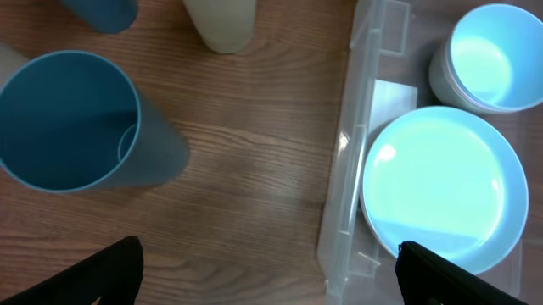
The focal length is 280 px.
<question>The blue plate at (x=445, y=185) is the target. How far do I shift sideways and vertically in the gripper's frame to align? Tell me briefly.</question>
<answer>Shift 20.4 cm right and 10.3 cm down.</answer>
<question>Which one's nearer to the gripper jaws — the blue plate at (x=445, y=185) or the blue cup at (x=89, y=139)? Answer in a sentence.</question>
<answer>Measured against the blue plate at (x=445, y=185) and the blue cup at (x=89, y=139), the gripper tips sit closer to the blue cup.</answer>
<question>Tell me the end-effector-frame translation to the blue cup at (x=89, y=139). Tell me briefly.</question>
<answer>It's 17.0 cm left, 2.8 cm down and 16.3 cm forward.</answer>
